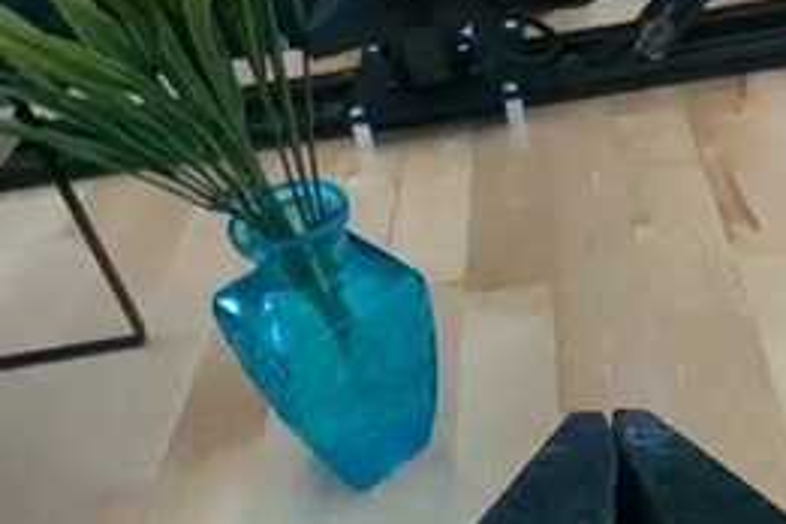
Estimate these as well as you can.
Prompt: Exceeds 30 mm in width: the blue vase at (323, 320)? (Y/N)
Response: Y

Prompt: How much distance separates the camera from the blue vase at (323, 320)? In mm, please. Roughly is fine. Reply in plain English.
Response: The distance between the lens and the blue vase at (323, 320) is 359 mm.

